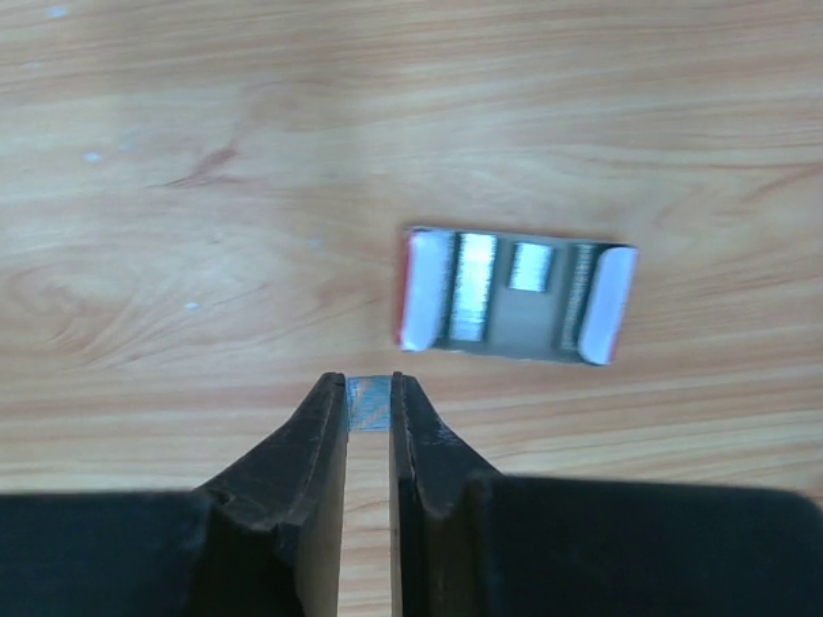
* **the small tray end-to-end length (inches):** 3
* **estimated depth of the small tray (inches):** 7
